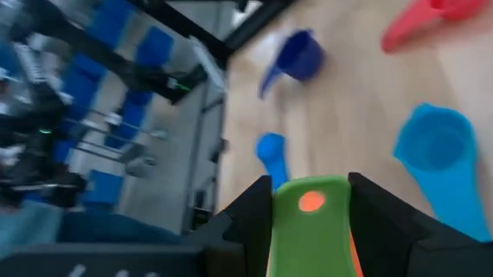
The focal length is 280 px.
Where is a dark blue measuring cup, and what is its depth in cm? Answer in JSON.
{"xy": [300, 57], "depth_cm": 42.9}
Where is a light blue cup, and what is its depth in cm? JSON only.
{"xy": [435, 151], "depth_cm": 27.7}
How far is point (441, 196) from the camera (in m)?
0.235
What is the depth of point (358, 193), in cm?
8.8
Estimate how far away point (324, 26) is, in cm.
49.1
